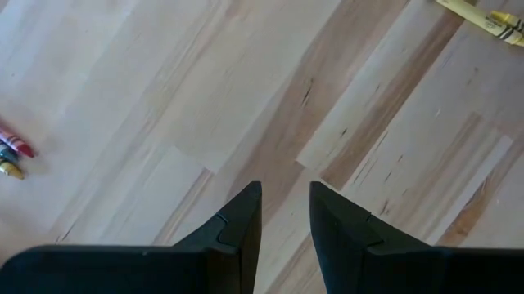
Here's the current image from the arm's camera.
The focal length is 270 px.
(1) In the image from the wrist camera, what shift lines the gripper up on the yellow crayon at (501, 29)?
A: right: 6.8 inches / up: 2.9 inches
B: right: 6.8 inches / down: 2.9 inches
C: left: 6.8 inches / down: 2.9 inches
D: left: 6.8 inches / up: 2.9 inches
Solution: A
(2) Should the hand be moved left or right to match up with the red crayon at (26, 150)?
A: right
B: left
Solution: B
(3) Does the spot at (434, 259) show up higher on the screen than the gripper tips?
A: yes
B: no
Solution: B
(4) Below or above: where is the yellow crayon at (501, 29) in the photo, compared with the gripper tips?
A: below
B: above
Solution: B
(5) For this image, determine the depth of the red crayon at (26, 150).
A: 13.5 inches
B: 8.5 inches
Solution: B
